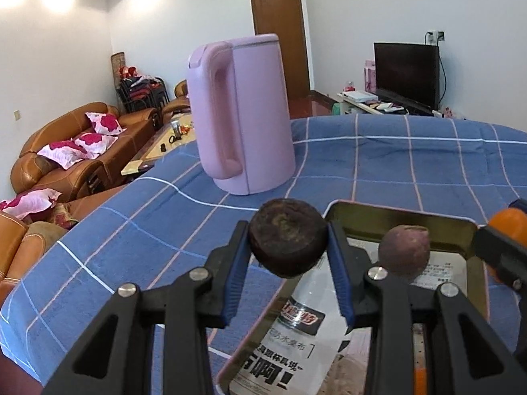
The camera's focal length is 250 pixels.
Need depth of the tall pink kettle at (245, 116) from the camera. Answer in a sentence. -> The camera sees the tall pink kettle at (245, 116) at a depth of 29.7 centimetres.
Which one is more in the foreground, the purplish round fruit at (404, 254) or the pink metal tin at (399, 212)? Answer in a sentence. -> Measured from the camera, the closer of the purplish round fruit at (404, 254) and the pink metal tin at (399, 212) is the purplish round fruit.
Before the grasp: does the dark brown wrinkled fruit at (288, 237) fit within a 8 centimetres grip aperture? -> yes
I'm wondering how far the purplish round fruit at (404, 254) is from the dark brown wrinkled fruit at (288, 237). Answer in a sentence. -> The distance separating the dark brown wrinkled fruit at (288, 237) and the purplish round fruit at (404, 254) is roughly 11.4 centimetres.
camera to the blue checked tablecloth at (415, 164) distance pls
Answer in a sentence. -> The z-distance from the camera to the blue checked tablecloth at (415, 164) is 34.3 centimetres.
